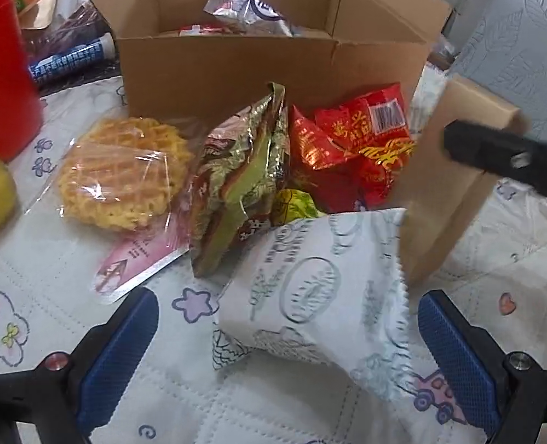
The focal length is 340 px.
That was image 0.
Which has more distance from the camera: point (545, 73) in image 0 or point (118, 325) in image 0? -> Point (545, 73) in image 0
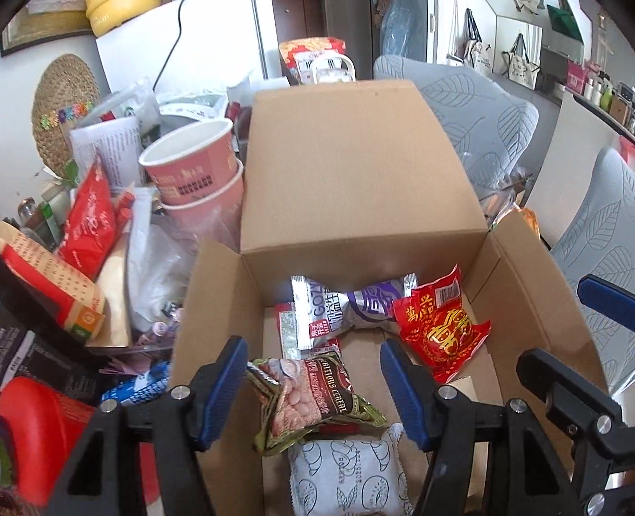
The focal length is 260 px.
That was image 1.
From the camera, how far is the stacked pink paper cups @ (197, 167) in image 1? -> 17.6 centimeters
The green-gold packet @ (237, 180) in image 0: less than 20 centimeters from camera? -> Yes
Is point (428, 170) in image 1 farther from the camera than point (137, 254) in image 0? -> Yes
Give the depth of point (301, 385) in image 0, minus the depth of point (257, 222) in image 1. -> -6.6 centimeters
